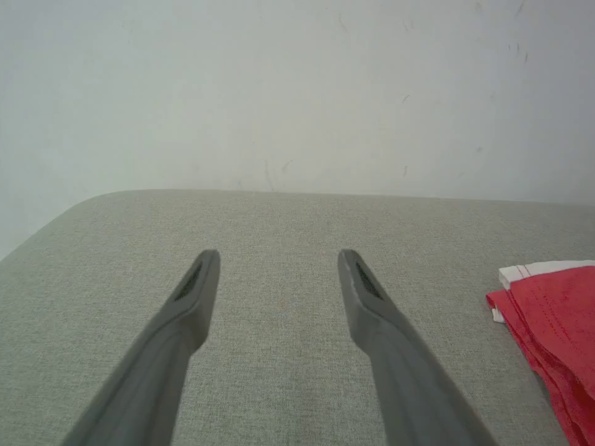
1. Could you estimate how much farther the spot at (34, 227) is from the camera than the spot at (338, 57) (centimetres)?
By about 22.2cm.
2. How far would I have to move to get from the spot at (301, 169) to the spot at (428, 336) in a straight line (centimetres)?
Best guess: 42.2cm.
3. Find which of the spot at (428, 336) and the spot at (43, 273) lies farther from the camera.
The spot at (43, 273) is deeper.
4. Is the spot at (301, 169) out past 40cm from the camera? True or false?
true
